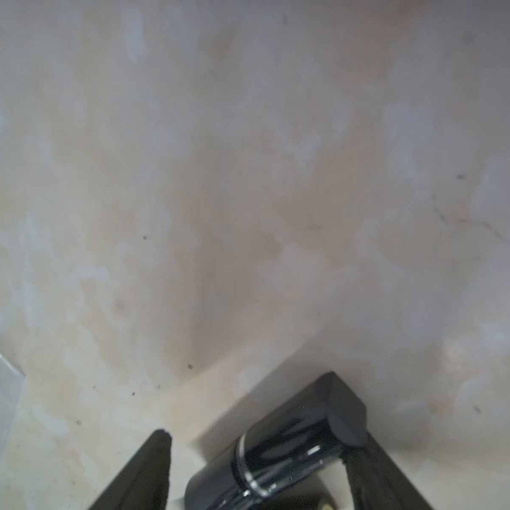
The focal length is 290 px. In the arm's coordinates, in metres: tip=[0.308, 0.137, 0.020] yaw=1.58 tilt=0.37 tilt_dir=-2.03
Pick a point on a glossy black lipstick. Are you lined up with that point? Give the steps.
Glossy black lipstick: at (299, 423)
Going straight down, the gripper lands at: (259, 435)
Gap right in the image ~ 0.014 m
Gap up in the image ~ 0.014 m
Image right, in the arm's axes = (cos(yaw), sin(yaw)) = (cos(1.58), sin(1.58)) = (-0.009, 1.000)
Image up, in the arm's axes = (-sin(yaw), cos(yaw)) = (-1.000, -0.009)
Move = gap right * image right + gap up * image up = 0.014 * (-0.009, 1.000) + 0.014 * (-1.000, -0.009) = (-0.014, 0.014) m
New position = tip + move = (0.308, 0.137) + (-0.014, 0.014) = (0.294, 0.151) m
Distance to move = sqrt((-0.014)**2 + 0.014**2) = 0.01980 m
Lined up (within 0.02 m)? 0.01980 < 0.02, so yes
